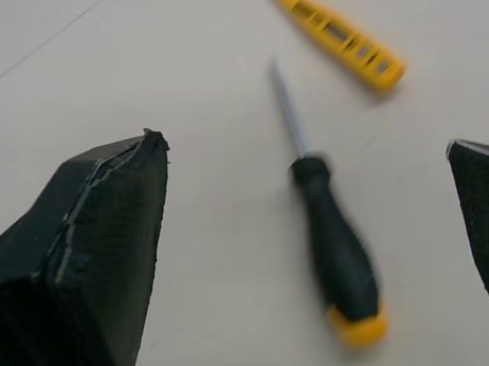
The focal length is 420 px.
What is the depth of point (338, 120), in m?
0.21
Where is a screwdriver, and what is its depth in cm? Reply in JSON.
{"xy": [342, 267], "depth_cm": 16.0}
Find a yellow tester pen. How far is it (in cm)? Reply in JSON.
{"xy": [361, 53], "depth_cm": 21.9}
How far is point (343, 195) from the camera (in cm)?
18.9
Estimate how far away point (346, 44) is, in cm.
22.5
